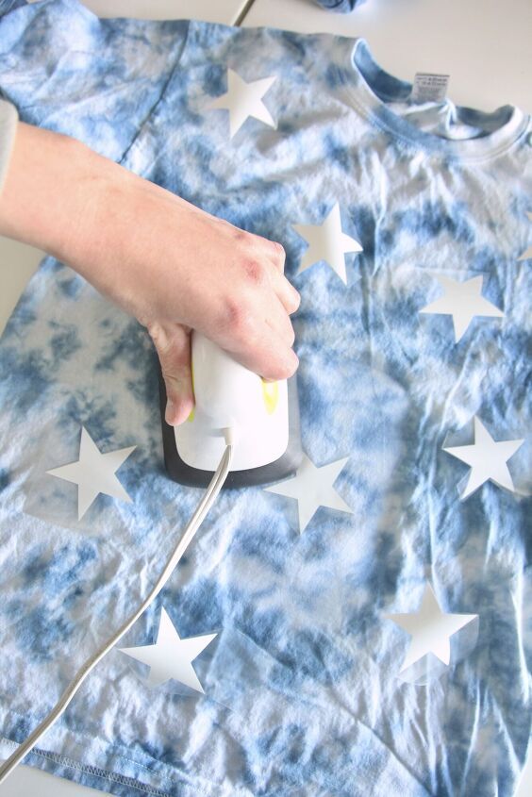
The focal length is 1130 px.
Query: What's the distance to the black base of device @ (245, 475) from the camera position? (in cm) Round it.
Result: 88 centimetres
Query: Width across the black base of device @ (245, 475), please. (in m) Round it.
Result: 0.11 metres
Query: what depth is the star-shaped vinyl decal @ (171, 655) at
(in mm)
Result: 867 millimetres
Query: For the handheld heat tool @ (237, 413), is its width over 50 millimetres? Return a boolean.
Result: True
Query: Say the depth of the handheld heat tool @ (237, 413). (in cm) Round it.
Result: 81 centimetres
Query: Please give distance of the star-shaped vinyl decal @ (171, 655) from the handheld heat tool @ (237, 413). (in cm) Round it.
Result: 20 centimetres
